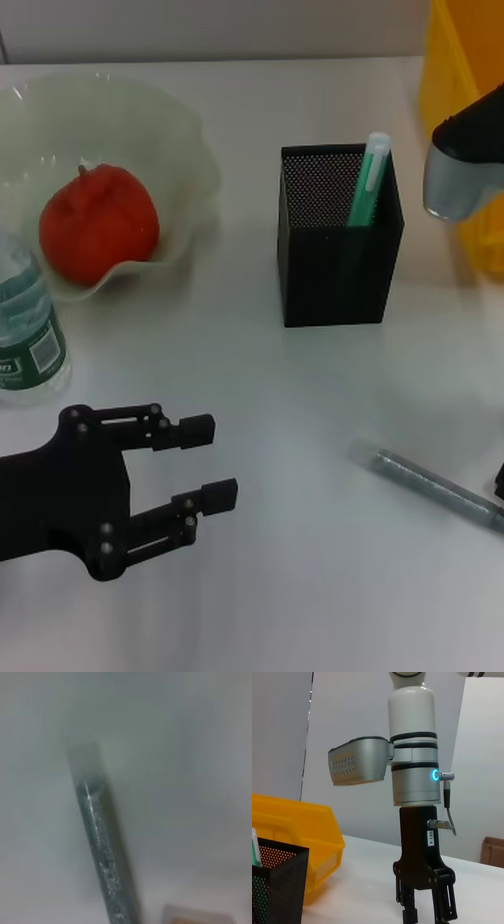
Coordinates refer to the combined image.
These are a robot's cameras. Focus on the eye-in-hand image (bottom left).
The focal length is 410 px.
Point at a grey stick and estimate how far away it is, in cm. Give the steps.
Pixel: (103, 850)
Endpoints: (92, 856), (123, 848)
Span in pixels = √((123 − 92)² + (856 − 848)²) = 32 px
True span ≈ 1.5 cm
Distance from the camera = focal length × true span ÷ span in pixels = 410 × 1.5 ÷ 32 = 19.2 cm
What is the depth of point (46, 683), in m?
0.20
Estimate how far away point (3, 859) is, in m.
0.21
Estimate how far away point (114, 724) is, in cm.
19.4
